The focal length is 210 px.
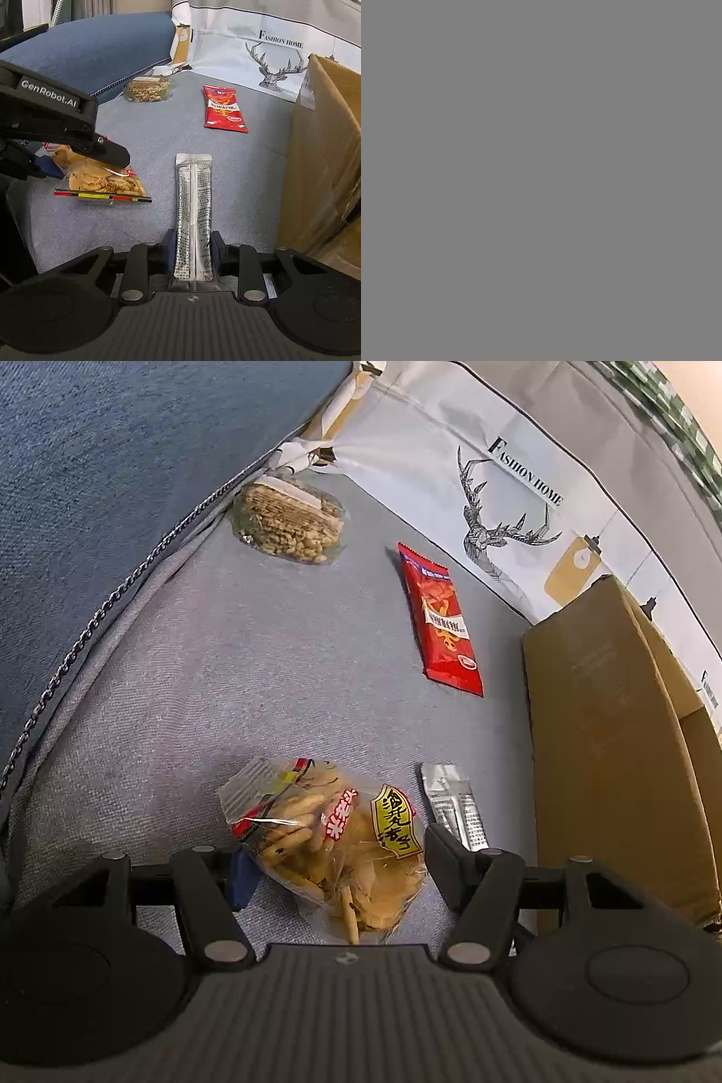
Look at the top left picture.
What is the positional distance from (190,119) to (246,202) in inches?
6.47

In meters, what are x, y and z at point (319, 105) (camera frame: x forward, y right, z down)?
(0.138, 0.116, -0.065)

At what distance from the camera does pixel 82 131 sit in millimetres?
105

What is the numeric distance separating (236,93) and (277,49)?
238mm

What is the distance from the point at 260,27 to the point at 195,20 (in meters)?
0.193

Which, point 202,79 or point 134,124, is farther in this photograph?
point 202,79

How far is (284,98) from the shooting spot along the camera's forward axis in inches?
15.28

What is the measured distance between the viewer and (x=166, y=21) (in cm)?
41.7

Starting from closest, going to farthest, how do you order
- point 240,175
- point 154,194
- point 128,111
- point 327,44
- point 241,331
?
1. point 241,331
2. point 154,194
3. point 240,175
4. point 128,111
5. point 327,44

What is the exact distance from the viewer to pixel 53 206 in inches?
7.33

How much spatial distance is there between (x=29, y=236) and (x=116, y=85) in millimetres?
297

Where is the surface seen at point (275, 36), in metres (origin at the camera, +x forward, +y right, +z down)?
(0.424, 0.252, -0.403)

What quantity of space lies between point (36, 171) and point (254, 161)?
0.798 ft

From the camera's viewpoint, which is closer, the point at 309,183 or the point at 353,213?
the point at 353,213

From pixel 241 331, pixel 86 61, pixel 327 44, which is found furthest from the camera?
pixel 327 44

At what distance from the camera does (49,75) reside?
205 mm

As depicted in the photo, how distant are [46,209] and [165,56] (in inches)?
17.66

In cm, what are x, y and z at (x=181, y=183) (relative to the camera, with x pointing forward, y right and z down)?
(18.8, 0.1, 0.2)

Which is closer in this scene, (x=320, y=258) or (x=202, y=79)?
(x=320, y=258)

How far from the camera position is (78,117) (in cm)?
9.5

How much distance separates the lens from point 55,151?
16.9cm

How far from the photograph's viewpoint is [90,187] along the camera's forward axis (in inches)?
6.34

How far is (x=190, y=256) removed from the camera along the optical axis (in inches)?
5.07
